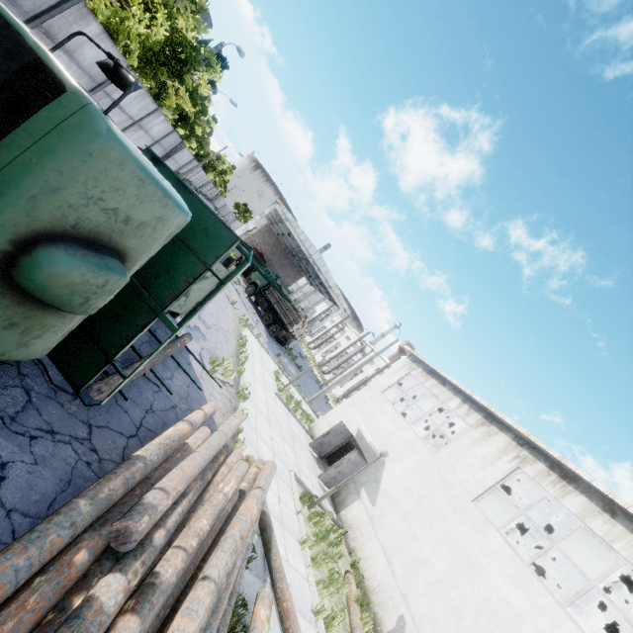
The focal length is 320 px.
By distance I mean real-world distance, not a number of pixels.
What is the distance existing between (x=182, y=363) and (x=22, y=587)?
23.3ft

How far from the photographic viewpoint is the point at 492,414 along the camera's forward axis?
13492 mm

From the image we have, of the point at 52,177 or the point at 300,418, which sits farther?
the point at 300,418

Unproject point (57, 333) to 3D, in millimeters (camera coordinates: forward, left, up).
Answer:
(3928, 3210, -215)

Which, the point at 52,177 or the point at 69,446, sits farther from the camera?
the point at 69,446

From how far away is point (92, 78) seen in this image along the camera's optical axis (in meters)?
7.88

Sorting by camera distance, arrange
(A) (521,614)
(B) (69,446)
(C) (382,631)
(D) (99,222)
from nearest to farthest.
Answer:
(D) (99,222), (B) (69,446), (A) (521,614), (C) (382,631)

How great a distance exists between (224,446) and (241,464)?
0.70 m

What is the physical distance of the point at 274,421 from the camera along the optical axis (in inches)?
556

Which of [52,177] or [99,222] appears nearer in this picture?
[52,177]

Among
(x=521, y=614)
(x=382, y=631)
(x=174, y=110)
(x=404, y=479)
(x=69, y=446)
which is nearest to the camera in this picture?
(x=69, y=446)

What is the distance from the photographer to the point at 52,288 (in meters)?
3.06

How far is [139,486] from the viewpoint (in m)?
4.20

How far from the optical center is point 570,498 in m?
9.70

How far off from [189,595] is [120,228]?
13.8ft

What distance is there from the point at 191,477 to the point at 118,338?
7.78 ft

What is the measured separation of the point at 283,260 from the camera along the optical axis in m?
53.6

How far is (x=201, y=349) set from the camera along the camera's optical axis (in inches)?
454

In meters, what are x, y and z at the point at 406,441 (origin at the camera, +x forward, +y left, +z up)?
(14.84, -4.20, -5.86)

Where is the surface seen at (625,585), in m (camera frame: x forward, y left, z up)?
(14.06, -13.73, -11.93)

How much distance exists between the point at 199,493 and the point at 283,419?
426 inches

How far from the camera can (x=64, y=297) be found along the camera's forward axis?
3229mm

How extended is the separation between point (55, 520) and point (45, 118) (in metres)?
3.46
